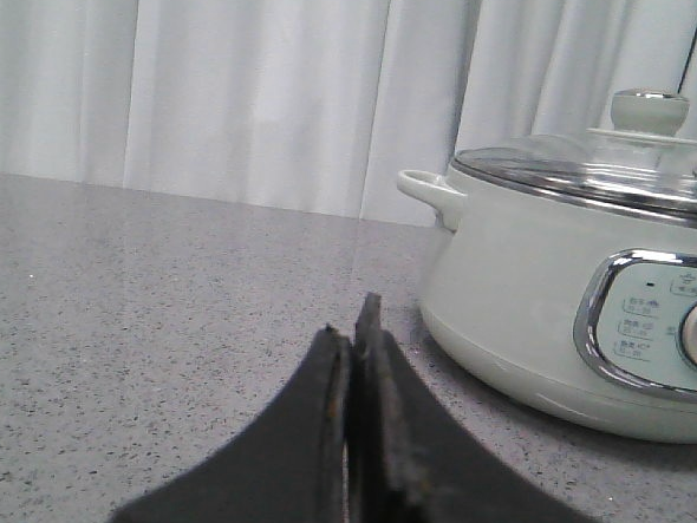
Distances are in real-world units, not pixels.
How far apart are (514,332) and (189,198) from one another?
55.4 centimetres

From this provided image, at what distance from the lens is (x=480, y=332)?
0.340 meters

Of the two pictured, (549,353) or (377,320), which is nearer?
(377,320)

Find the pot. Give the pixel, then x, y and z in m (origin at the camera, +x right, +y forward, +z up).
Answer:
[573, 302], at (0.117, 0.301, -0.021)

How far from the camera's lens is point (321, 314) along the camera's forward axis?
451mm

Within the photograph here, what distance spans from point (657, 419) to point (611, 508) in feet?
0.190

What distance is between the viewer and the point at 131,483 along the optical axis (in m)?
0.250

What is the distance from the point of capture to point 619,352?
0.954 feet

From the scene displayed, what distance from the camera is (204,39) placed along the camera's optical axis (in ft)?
2.330

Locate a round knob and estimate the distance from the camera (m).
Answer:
(649, 110), 0.358 m

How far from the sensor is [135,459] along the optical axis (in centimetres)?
26.4

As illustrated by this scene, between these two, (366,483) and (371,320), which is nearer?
(366,483)

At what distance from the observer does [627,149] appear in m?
0.358

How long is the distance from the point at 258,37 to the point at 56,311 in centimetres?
45.5

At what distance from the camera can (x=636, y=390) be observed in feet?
0.968

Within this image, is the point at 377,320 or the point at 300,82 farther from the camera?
the point at 300,82

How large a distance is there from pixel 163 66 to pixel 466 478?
0.744 m

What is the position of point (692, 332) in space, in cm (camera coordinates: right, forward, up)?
(16.6, 27.9, -3.4)

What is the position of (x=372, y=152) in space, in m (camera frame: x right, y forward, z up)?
(0.032, 0.763, 0.144)
